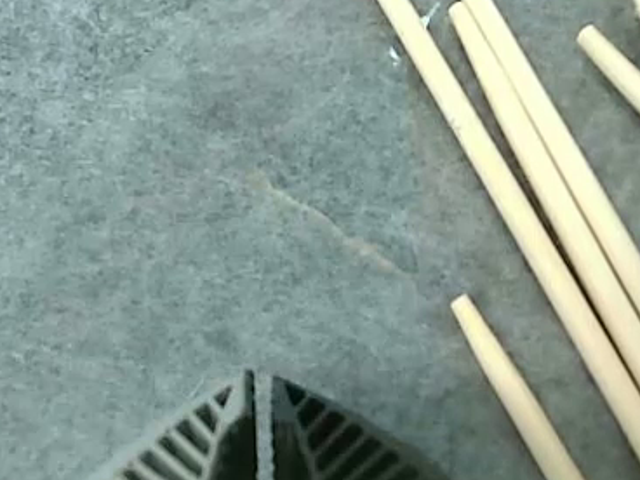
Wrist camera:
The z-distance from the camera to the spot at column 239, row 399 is 11.4 centimetres.
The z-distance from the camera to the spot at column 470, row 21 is 14.3 centimetres.
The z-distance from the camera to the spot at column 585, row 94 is 14.4 centimetres.
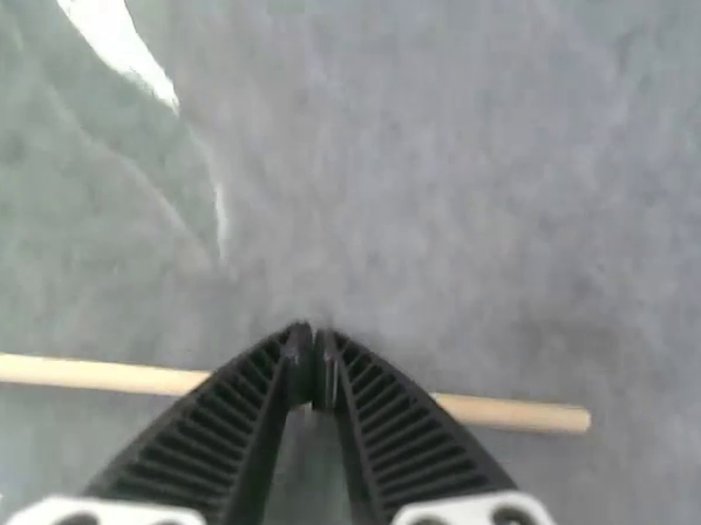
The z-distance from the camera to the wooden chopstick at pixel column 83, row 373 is 12.7 centimetres.
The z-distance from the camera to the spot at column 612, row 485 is 14.5 centimetres.
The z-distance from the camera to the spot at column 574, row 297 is 15.1 centimetres.
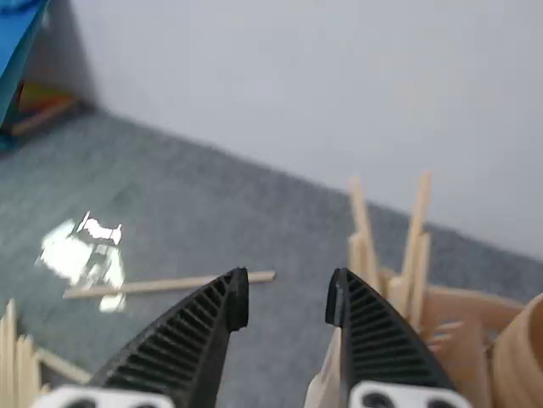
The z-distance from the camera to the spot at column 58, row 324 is 33.2 centimetres.
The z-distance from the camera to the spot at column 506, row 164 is 36.0 centimetres.
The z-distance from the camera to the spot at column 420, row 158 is 39.5 centimetres.
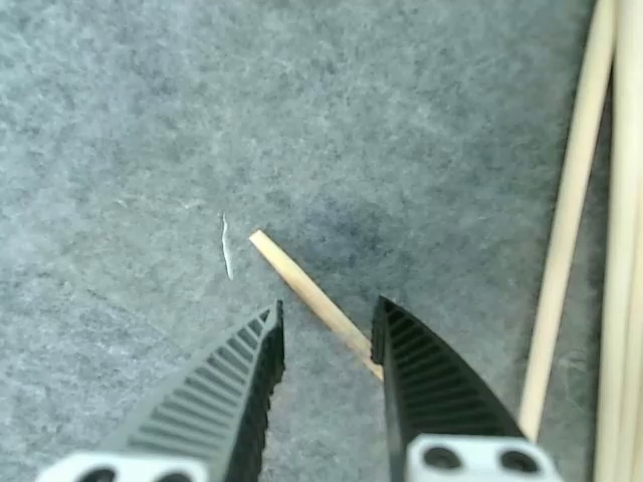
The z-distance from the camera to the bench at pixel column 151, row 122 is 9.4 centimetres.
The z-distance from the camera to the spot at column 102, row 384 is 12.1 centimetres.
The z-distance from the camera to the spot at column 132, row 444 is 7.8 centimetres.
